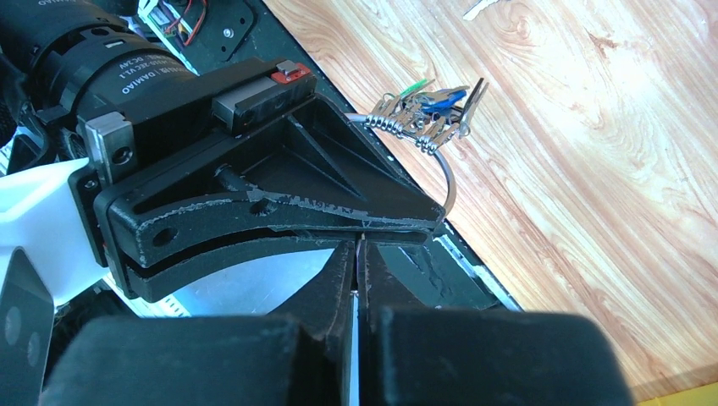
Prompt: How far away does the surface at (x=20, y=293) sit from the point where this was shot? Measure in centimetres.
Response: About 10.1 centimetres

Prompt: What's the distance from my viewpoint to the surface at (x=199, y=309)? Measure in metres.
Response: About 0.599 metres

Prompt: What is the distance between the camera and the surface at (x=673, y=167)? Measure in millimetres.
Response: About 310 millimetres

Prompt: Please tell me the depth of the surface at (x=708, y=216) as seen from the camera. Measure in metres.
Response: About 0.316 metres

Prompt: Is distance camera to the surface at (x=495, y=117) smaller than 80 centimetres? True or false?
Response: True

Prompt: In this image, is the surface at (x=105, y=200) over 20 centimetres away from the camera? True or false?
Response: False

